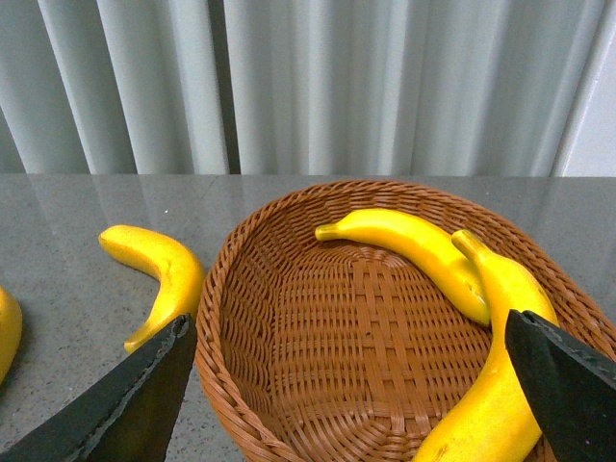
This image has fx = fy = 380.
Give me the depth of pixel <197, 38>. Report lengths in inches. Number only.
21.0
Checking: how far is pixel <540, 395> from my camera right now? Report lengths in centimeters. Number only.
8.8
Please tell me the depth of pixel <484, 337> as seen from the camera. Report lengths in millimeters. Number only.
296
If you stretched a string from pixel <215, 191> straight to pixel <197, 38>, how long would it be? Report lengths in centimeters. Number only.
21.3
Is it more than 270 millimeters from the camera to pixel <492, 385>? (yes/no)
no
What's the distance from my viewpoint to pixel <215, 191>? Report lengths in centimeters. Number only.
57.0
